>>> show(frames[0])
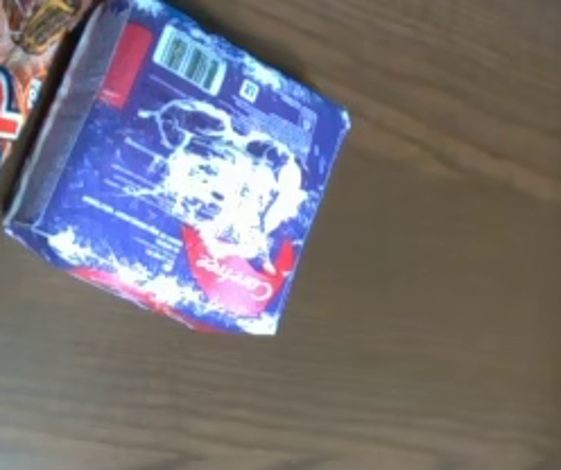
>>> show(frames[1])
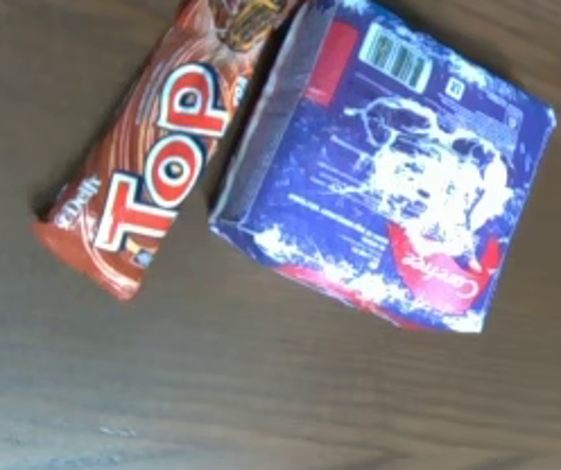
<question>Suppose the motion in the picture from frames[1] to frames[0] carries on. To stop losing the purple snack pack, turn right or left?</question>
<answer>Left.</answer>
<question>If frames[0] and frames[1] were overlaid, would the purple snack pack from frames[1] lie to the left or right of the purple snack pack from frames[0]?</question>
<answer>Right.</answer>
